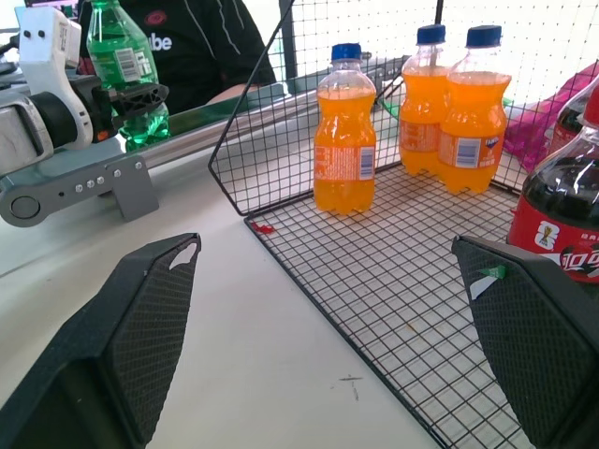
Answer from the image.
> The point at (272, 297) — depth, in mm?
approximately 297 millimetres
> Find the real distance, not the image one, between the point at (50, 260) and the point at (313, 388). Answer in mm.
approximately 299 millimetres
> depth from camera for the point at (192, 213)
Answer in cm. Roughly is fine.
approximately 42 centimetres
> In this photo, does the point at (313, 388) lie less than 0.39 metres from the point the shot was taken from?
yes
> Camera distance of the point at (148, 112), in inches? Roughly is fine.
approximately 16 inches
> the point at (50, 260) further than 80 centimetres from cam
no
